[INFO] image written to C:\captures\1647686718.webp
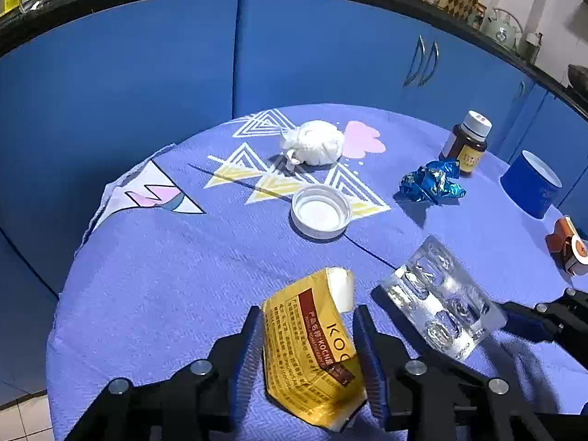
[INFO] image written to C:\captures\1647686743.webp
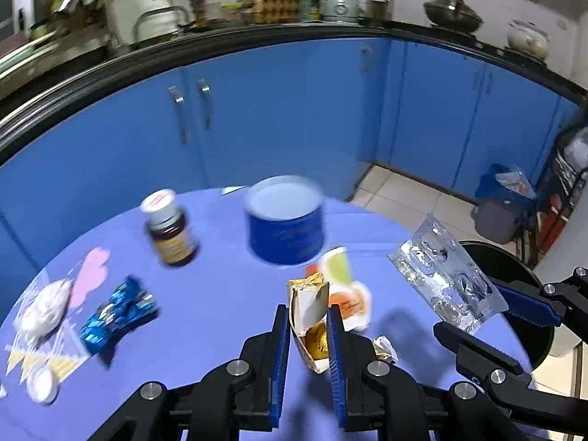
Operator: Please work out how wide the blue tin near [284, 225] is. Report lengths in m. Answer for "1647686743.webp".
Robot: 0.069 m
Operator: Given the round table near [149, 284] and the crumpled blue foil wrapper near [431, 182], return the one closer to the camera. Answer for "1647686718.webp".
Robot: The round table
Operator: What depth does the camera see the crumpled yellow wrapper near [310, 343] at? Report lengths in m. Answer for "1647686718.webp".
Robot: 0.108 m
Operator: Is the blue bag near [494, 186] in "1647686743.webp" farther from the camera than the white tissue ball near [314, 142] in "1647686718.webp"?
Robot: Yep
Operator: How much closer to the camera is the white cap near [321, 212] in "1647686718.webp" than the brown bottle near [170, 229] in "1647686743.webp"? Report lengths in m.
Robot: 0.045 m
